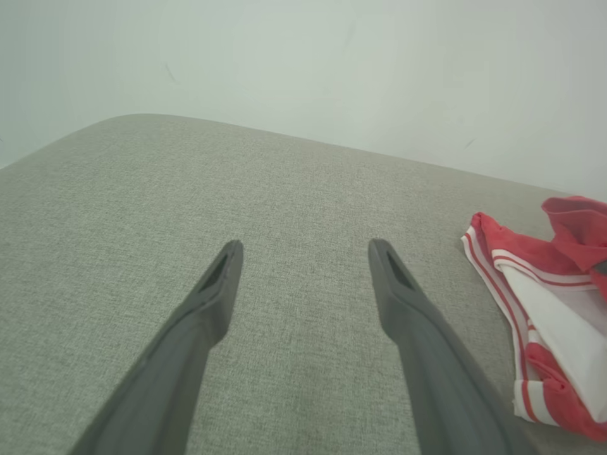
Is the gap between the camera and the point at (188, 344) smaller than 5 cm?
No.
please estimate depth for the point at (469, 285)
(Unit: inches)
Roughly 9.0 in.
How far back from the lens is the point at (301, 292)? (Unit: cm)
Approximately 20.3 cm.
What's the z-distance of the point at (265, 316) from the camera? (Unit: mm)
The depth is 187 mm.
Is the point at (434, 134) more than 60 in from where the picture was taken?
No.
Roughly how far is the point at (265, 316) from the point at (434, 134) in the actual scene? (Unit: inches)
It comes to 21.4 in.
